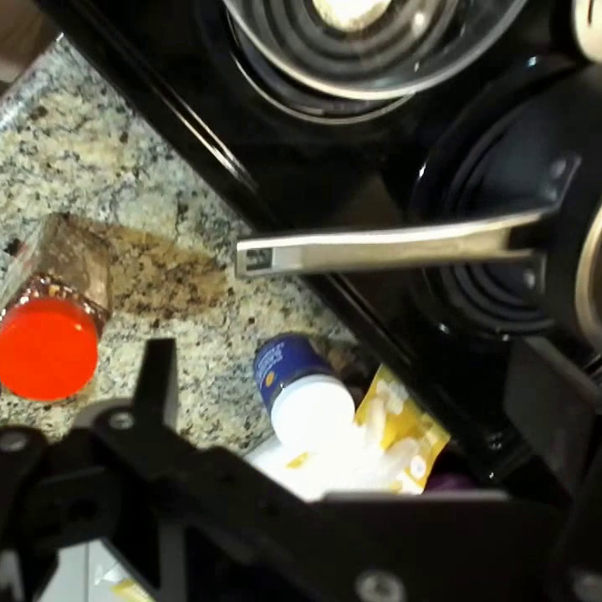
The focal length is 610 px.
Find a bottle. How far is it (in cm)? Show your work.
Pixel: (55, 289)
Edge pixels: (4, 301), (109, 316)
Span in the image = sqrt((109 - 4)^2 + (316 - 301)^2) = 106 px
Real span ≈ 6.0 cm
Depth = focal length * real span / span in the image = 610 * 6.0 / 106 = 34.5 cm
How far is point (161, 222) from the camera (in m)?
0.471
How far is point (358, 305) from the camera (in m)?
0.470
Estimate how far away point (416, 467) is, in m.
0.572
